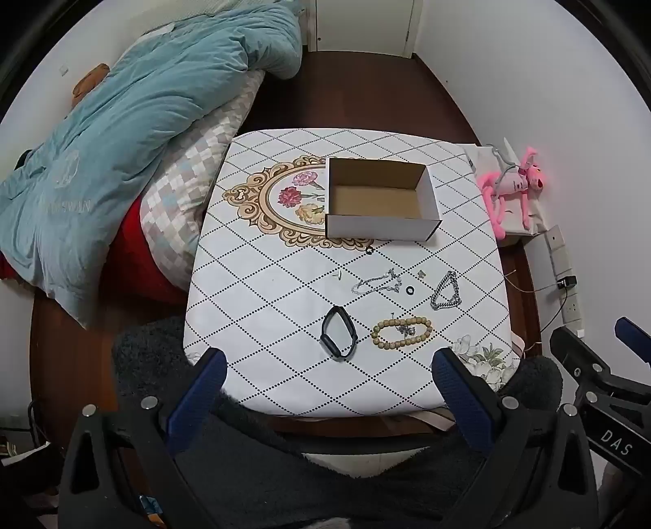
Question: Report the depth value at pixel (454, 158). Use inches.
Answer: 19.2 in

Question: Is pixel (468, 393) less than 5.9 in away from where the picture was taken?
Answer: yes

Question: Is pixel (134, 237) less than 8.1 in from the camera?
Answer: no

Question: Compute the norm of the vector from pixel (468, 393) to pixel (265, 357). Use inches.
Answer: 12.4 in

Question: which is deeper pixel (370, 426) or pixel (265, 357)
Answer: pixel (370, 426)

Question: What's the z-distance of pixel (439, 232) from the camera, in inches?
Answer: 16.4 in

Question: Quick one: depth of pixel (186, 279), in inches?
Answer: 18.4 in

